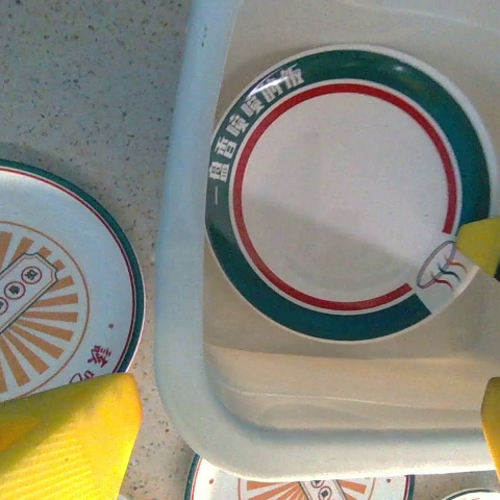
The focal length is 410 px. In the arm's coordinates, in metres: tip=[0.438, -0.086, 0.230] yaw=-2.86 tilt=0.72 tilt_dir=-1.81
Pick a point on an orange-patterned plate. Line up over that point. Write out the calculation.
Orange-patterned plate: pixel (57, 289)
Spot straight below the gripper: (191, 336)
Error right in the image ≈ -0.086 m
Error up in the image ≈ 0.031 m
Image right, in the arm's axes = (cos(yaw), sin(yaw)) = (cos(-2.86), sin(-2.86)) = (-0.961, -0.278)
Image up, in the arm's axes = (-sin(yaw), cos(yaw)) = (0.278, -0.961)
Move = error right × image right + error up × image up = -0.086 × (-0.961, -0.278) + 0.031 × (0.278, -0.961) = (0.091, -0.006) m
Goal = tip + move = (0.438, -0.086) + (0.091, -0.006) = (0.529, -0.092) m
Length of the move = √(0.091² + (-0.006)²) = 0.091 m
Lined up to begin with (within 0.02 m)? 0.091 ≥ 0.02, so no
